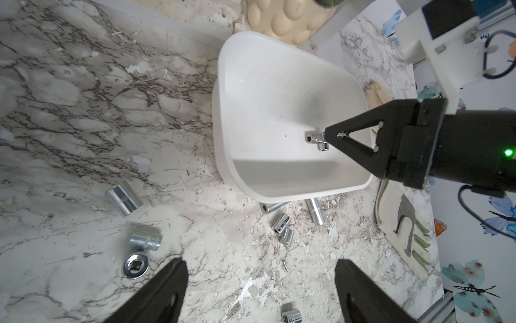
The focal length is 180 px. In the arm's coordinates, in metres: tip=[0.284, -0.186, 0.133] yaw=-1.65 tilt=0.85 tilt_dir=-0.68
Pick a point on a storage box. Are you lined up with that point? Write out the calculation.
Storage box: pixel (220, 83)
Where the gripper would land if lowered vertically: (198, 234)
Offset right in the picture ≈ -0.008 m (measured parallel to the ground, though from here the point appears right of the landing spot)
Offset up in the picture ≈ 0.127 m
Picture right, in the arm's axes = (cos(yaw), sin(yaw)) = (cos(-1.65), sin(-1.65)) = (-0.079, -0.997)
Picture up, in the arm's axes = (-sin(yaw), cos(yaw)) = (0.997, -0.079)
Move = offset right · picture right + offset up · picture up = -0.008 · (-0.079, -0.997) + 0.127 · (0.997, -0.079) = (0.127, -0.002) m
Target = tip + move = (0.284, -0.186) + (0.127, -0.002) = (0.411, -0.188) m
Distance to move = √(0.127² + (-0.002)²) = 0.127 m
Lined up (within 0.02 m)? 0.127 ≥ 0.02, so no
